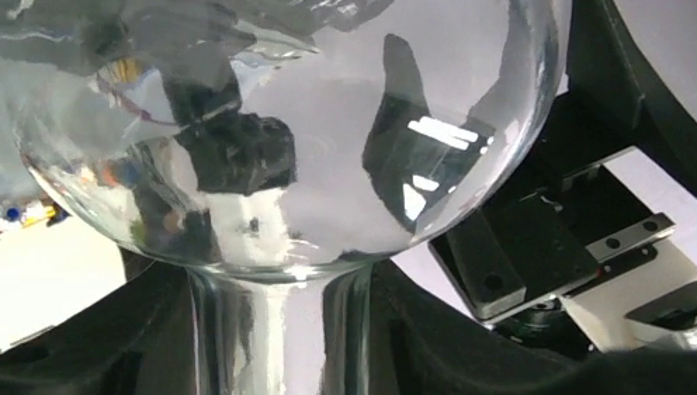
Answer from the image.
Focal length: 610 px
**Question:** What's the camera depth reading for the surface at x=204, y=76? Give it in millimetres.
**Answer:** 78 mm.

**Question:** Is the surface at x=406, y=87 in excess of 50 mm from the lens?
**Answer:** Yes.

**Question:** Which is further into the scene, the surface at x=181, y=269 or the surface at x=416, y=152?
**Answer:** The surface at x=181, y=269.

**Question:** For this image, determine the depth of the surface at x=298, y=353. Give it in millimetres.
**Answer:** 106 mm.

**Question:** Give me the depth of the surface at x=125, y=78. Give it in millimetres.
**Answer:** 79 mm.

